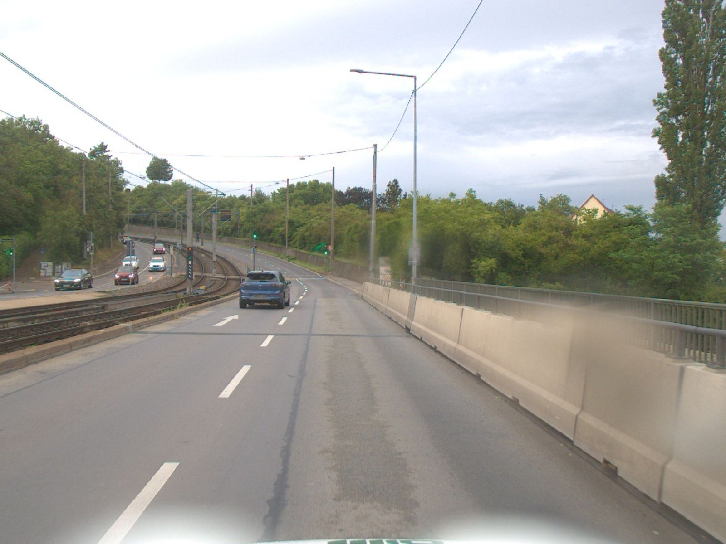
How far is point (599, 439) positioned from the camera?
20.6ft

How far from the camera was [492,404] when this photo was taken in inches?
339

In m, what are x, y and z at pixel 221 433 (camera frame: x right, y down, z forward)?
(-1.32, 1.43, 6.80)

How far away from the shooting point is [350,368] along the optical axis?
11.2 m

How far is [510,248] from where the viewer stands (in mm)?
46683

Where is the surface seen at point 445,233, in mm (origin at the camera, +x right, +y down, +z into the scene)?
(4846, -2140, 42907)

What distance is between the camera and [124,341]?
1485 cm

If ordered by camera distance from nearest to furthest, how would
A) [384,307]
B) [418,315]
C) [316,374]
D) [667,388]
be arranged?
[667,388]
[316,374]
[418,315]
[384,307]

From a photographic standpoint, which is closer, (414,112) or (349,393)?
(349,393)

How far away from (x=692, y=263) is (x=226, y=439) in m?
42.3

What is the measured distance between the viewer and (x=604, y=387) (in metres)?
6.34

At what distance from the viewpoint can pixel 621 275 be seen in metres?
50.3

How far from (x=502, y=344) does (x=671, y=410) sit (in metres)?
4.79

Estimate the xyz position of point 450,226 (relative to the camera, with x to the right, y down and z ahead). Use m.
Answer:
(5.14, -2.56, 43.31)

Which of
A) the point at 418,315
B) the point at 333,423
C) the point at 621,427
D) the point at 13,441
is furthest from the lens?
the point at 418,315

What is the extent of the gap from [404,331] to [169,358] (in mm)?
7629

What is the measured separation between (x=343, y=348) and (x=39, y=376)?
5.86 meters

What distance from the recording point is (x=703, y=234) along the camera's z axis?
4519 centimetres

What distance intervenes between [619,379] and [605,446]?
2.03 ft

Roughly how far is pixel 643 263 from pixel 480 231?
10101 millimetres

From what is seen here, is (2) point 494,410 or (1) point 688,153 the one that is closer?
(2) point 494,410

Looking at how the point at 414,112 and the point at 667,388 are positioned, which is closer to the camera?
the point at 667,388

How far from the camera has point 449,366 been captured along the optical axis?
38.7 ft
